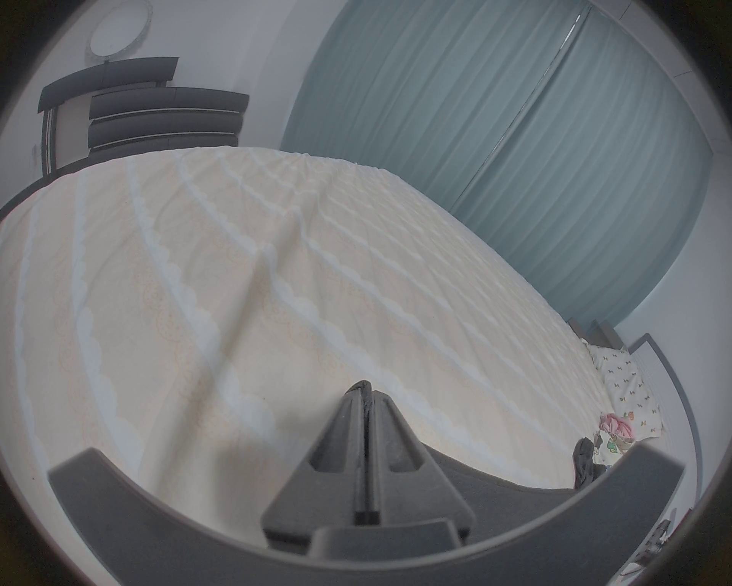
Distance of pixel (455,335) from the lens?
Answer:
Around 22.2 centimetres.
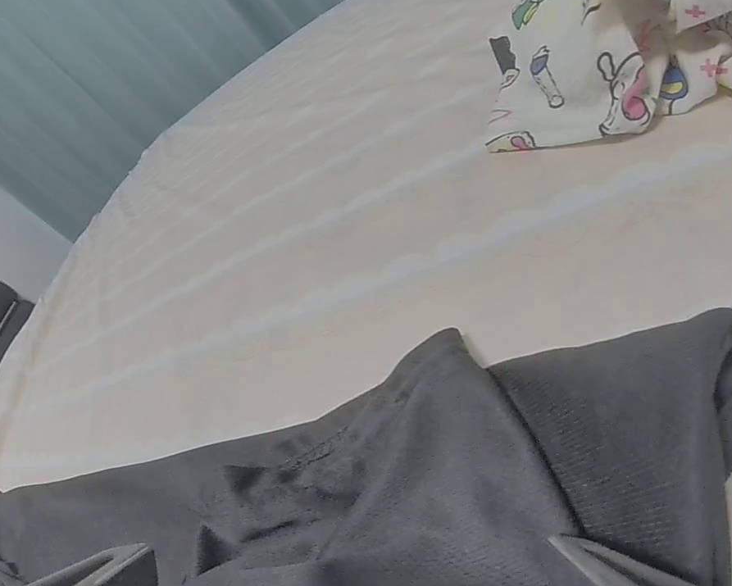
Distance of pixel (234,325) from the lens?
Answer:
Around 26.9 centimetres.
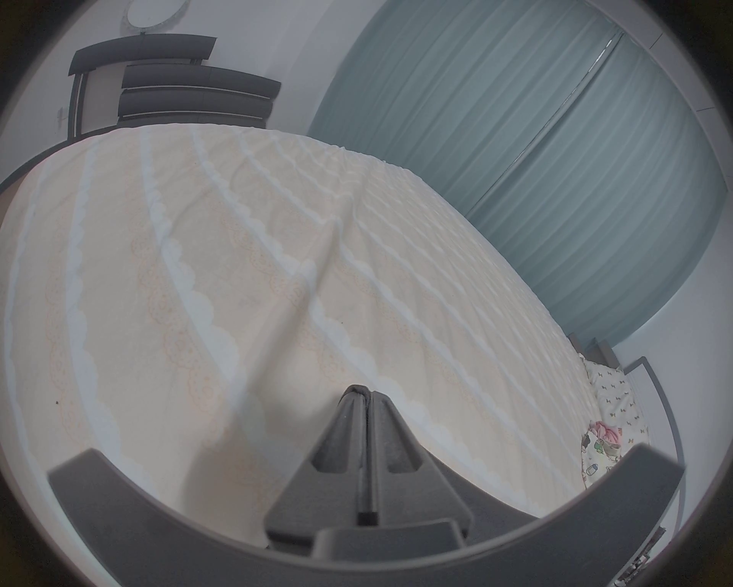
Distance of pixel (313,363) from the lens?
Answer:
Around 11.7 centimetres.
